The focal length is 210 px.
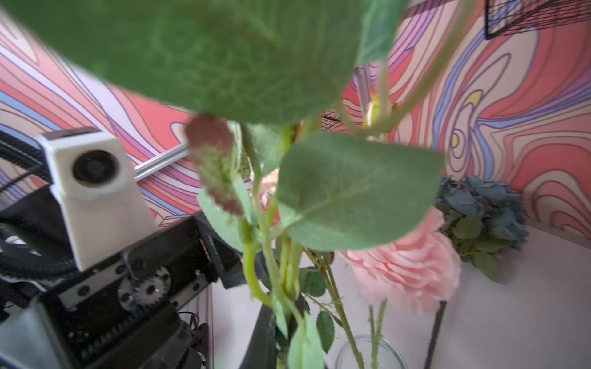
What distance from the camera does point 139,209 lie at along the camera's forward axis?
0.510 ft

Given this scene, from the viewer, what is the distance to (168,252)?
0.15m

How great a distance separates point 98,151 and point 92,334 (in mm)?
110

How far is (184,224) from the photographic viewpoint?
16.6 cm

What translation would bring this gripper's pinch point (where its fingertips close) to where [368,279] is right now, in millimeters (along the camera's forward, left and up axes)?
(37, -55, -7)

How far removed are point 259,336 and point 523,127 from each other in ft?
1.97

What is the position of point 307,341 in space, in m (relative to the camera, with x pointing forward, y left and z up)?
(0.066, -0.008, -0.047)

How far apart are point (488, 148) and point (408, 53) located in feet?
0.95

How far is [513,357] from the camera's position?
0.29 meters

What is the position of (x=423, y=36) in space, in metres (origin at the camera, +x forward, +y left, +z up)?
(0.487, -0.332, 0.326)

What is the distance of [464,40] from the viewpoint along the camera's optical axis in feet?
1.40

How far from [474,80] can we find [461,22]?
112mm

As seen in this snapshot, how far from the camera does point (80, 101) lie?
0.49 m

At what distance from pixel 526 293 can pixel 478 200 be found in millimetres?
152

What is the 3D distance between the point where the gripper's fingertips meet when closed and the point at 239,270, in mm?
79

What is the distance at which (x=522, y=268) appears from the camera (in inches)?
14.55

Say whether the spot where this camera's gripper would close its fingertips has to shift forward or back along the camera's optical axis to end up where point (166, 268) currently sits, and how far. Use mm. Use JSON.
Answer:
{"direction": "forward", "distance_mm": 71}

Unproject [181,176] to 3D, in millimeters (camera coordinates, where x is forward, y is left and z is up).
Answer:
(608, 301, 20)

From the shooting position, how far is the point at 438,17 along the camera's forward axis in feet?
1.46

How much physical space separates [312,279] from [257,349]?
0.14 meters

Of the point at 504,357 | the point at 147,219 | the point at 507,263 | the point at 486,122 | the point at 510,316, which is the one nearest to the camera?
the point at 147,219

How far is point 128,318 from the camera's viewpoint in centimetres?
14.5

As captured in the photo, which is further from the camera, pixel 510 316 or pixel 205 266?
pixel 510 316

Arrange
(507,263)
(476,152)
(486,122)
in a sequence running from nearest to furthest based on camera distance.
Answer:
1. (507,263)
2. (486,122)
3. (476,152)

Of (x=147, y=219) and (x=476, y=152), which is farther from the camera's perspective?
(x=476, y=152)

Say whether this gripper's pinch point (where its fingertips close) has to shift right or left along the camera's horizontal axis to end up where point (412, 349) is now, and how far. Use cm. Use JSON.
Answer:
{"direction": "right", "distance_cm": 21.6}

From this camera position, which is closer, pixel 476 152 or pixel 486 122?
pixel 486 122
